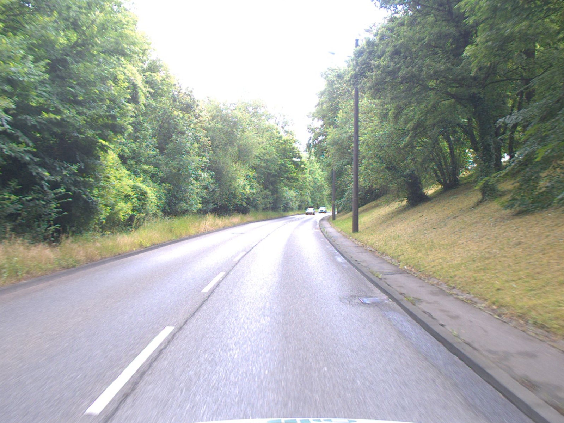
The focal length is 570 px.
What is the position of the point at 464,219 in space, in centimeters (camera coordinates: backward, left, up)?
(-1786, -573, -22)

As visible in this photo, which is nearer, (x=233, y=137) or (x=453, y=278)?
(x=453, y=278)

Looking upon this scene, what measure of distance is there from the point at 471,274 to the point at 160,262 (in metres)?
8.57

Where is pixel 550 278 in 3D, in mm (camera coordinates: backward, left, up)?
(-8705, -4111, -978)

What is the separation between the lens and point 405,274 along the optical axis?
12.4 meters

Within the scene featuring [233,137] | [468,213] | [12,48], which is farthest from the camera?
[233,137]

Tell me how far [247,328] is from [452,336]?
2.51 metres

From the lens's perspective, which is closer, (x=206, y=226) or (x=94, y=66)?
(x=94, y=66)

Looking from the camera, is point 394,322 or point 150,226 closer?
point 394,322

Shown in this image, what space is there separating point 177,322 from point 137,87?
2178cm

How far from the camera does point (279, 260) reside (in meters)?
16.7

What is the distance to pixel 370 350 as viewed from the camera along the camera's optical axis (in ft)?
20.3

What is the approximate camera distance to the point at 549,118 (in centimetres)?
1481

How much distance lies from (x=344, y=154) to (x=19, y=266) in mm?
46155

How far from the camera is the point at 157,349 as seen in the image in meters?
6.16

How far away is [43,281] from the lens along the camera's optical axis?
11.1 meters

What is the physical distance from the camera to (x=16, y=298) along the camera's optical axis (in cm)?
937

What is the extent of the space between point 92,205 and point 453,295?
11.4 m

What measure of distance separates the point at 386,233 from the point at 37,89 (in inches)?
586

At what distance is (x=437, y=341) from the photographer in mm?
6598

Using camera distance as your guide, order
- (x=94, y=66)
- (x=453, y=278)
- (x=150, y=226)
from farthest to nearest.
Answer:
(x=150, y=226) > (x=94, y=66) > (x=453, y=278)

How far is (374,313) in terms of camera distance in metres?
8.43

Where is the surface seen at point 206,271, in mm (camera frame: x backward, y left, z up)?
(-13662, 1820, -1379)
